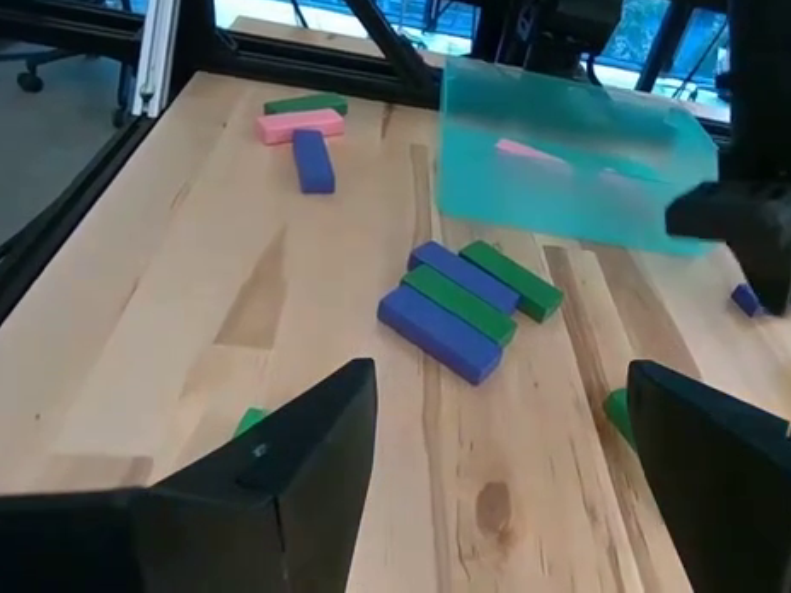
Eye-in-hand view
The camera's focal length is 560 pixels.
If the pink block at (277, 125) were perfectly sharp in this shot, would any blur on the blue block at (444, 336) come from it being in front of the focus or behind the focus?
Options: behind the focus | in front of the focus
in front of the focus

Would choosing the pink block at (277, 125) be an error if the request was for whichever of the pink block at (277, 125) and the blue block at (444, 336) is further left in the image?
Options: yes | no
no

Seen from the camera, in which direction would pushing the pink block at (277, 125) sideways never bring it nearer to the blue block at (444, 336): left or right?
Options: right | left
left

Is the green block at (539, 295) closer to the image's left edge than to its right edge?
Options: no | yes
no

